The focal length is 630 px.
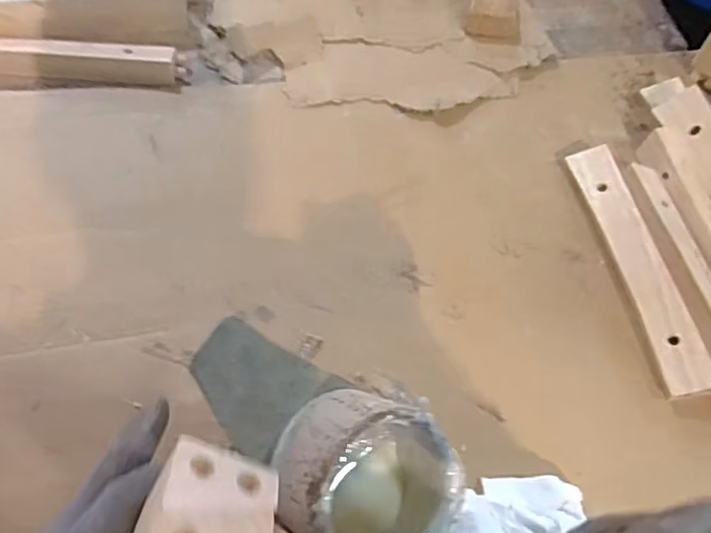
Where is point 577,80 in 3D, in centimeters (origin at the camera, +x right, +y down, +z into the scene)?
(24.4, -20.7, 73.9)

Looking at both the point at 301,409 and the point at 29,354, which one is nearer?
the point at 301,409

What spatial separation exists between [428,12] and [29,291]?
527 mm

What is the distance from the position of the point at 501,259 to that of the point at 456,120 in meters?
0.16

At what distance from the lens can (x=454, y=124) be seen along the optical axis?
663mm

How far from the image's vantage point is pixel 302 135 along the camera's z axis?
2.050 feet

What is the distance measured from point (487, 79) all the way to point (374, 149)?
0.17 m

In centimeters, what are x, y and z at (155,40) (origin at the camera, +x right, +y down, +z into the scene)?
(-21.3, -23.9, 65.9)

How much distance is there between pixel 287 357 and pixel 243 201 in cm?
28.9

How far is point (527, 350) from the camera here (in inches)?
22.34

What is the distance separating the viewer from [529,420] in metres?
0.53

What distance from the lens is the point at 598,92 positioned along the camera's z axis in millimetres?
736

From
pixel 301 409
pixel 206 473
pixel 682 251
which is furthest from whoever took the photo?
pixel 682 251

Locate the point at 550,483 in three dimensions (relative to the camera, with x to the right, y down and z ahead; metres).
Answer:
(0.142, 0.160, 0.479)

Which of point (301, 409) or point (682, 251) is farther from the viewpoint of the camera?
point (682, 251)

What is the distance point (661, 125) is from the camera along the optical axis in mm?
677

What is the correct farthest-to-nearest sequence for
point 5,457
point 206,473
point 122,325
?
1. point 122,325
2. point 5,457
3. point 206,473

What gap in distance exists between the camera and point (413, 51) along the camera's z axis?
70.8cm

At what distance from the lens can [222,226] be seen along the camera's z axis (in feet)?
1.85

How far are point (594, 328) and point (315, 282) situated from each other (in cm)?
25.0

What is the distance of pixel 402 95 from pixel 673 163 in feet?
0.89

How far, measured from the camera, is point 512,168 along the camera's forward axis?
65.6cm
